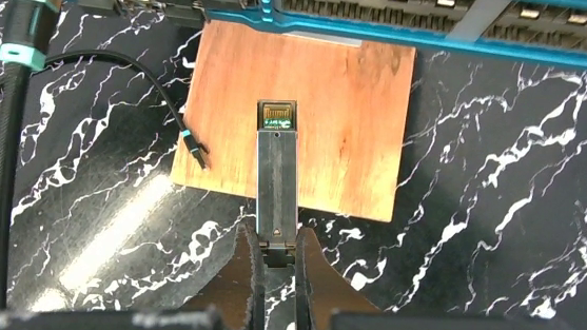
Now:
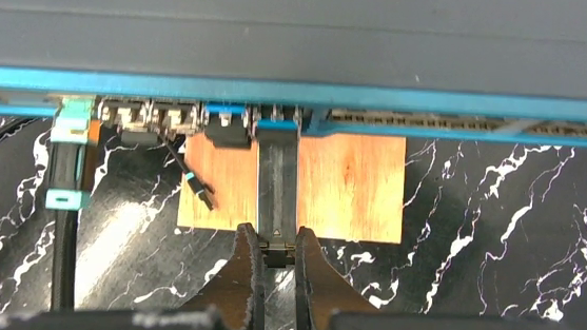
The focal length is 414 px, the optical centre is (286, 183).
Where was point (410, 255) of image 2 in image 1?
[400, 236]
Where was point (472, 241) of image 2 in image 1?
[466, 229]
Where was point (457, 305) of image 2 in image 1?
[445, 291]
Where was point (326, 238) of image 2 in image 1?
[315, 210]
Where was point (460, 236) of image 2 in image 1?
[453, 222]
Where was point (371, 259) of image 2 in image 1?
[360, 236]
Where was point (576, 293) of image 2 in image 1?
[571, 293]
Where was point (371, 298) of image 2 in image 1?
[356, 276]
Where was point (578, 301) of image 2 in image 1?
[571, 300]
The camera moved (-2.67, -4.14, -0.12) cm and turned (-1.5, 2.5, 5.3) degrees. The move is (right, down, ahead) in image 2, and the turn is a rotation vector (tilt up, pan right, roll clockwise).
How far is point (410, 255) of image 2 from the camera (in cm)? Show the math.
Match in image 1: (400, 236)
Lens distortion: small
With the camera's turn undone = (400, 236) rotated by (1.5, -2.5, -5.3) degrees = (384, 215)
Parallax in y = 215 - 255 = -40 px
Pixels from centre = 215 - 183 = 32 px
Depth = (focal length * move down - pixels from centre * move ahead) / parallax = (414 * (-4.14) - 32 * (-0.12)) / (-40) = (-1713.96 - (-3.84)) / (-40) = -1710.12 / (-40) = 42.8 cm
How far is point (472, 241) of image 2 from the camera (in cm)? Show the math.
Match in image 1: (466, 229)
Lens distortion: small
With the camera's turn undone = (466, 229) rotated by (1.5, -2.5, -5.3) degrees = (447, 202)
Parallax in y = 202 - 241 = -39 px
Pixels from centre = 202 - 183 = 19 px
Depth = (focal length * move down - pixels from centre * move ahead) / parallax = (414 * (-4.14) - 19 * (-0.12)) / (-39) = (-1713.96 - (-2.28)) / (-39) = -1711.68 / (-39) = 43.9 cm
